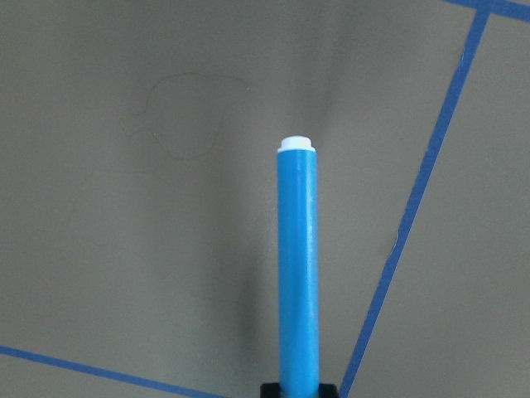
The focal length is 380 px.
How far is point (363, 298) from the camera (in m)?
0.348
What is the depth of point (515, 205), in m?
0.315
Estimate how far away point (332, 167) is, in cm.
31.3
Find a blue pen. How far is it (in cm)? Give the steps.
Pixel: (296, 155)
Edge pixels: (279, 267), (316, 266)
Apparent size = sqrt((316 - 279)**2 + (267 - 266)**2) = 37 px
Actual size ~ 1.5 cm
Depth = focal length * actual size / apparent size = 380 * 1.5 / 37 = 15.4 cm
